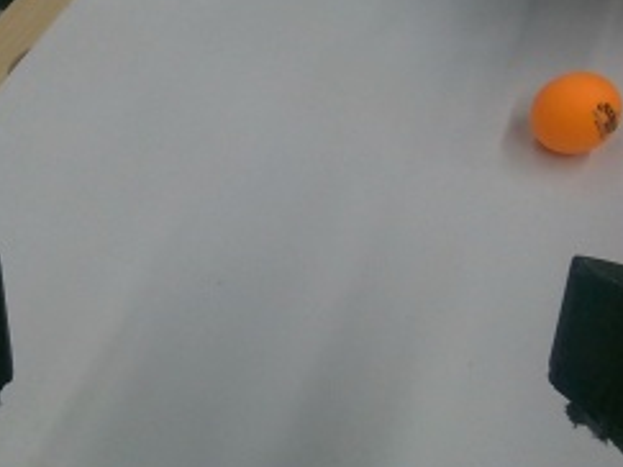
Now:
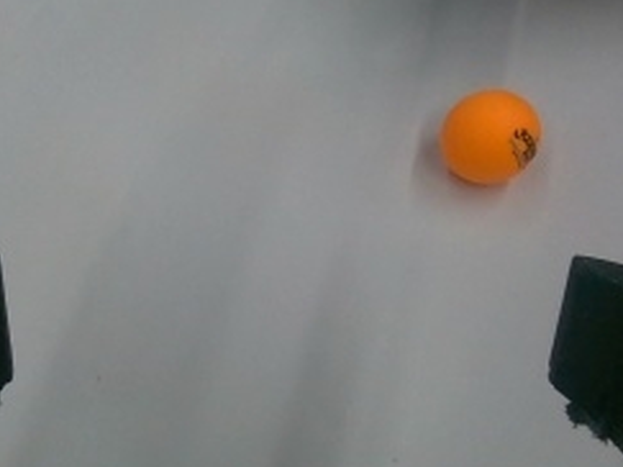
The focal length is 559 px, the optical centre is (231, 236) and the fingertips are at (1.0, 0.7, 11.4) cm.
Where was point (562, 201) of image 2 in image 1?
out of view
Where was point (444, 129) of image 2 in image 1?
[534, 106]
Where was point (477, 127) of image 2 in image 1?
[563, 103]
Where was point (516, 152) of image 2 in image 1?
[598, 123]
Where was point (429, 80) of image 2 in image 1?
[522, 69]
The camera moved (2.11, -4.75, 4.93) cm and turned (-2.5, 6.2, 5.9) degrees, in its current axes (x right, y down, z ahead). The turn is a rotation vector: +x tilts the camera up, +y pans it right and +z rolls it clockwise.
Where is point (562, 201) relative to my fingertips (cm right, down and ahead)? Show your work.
Match in image 1: out of view, so can't triangulate
Depth by eye ≈ 24.5 cm
Right of the camera ≈ 14.7 cm
Down from the camera ≈ -1.6 cm
Offset = (right, down, depth) - fingertips = (14.7, -1.6, 24.5) - (1.0, 0.7, 11.4) = (13.7, -2.3, 13.1) cm
Would closing now pinch that exact spot? no
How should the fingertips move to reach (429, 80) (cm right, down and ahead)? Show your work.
Match in image 1: (522, 69)
Lens distortion: small
Corrected for the turn = (522, 69) rotated by (2.5, -6.2, -5.9) degrees = (434, 25)
Shift in y = 25 - 80 = -55 px
Pixels from centre = 25 - 236 = -211 px
Depth = (focal length * move down - pixels from centre * move ahead) / shift = (559 * (-4.75) - (-211) * 4.93) / (-55) = (-2655.25 - (-1040.23)) / (-55) = -1615.02 / (-55) = 29.4 cm
Right of the camera = (x - centre x) * depth / focal length = (429 - 231) * 29.4 / 559 = 10.4 cm
Down from the camera = (y - centre y) * depth / focal length = (80 - 236) * 29.4 / 559 = -8.2 cm
Offset = (right, down, depth) - fingertips = (10.4, -8.2, 29.4) - (1.0, 0.7, 11.4) = (9.4, -8.9, 18.0) cm
Would closing now pinch that exact spot? no
